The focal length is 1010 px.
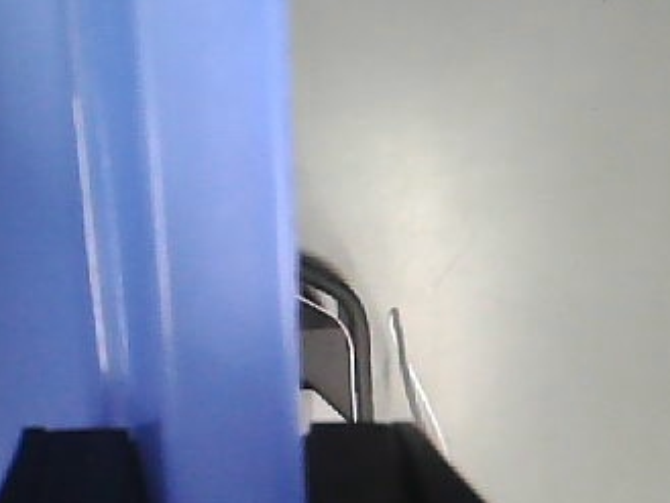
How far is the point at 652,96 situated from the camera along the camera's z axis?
0.978m

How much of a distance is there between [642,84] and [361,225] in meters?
0.286

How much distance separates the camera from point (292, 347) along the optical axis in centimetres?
10.1

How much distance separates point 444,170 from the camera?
0.980 metres

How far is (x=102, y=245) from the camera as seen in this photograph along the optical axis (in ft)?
0.517

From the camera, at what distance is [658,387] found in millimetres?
1010

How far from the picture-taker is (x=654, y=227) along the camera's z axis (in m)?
0.992

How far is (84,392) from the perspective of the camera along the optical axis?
0.165 meters

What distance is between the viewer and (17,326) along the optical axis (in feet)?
0.536

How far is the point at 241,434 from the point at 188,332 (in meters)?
0.011

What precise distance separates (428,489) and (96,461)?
3.2 cm

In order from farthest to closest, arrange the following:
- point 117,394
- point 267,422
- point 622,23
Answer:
point 622,23 → point 117,394 → point 267,422

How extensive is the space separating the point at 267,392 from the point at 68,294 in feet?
0.237

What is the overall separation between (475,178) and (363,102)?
12.8cm

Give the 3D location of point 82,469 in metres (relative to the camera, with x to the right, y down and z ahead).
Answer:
(-0.025, 0.022, 0.098)

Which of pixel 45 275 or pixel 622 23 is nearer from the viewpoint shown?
pixel 45 275

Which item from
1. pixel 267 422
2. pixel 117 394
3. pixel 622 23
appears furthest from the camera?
pixel 622 23

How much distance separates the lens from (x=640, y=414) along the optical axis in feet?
3.325

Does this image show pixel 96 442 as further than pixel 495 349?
No

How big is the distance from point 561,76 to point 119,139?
2.873ft

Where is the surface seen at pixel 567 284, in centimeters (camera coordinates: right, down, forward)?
(21.7, 3.0, 99.7)

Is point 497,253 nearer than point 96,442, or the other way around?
point 96,442

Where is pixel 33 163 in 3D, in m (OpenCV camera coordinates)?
(-0.048, -0.014, 0.157)
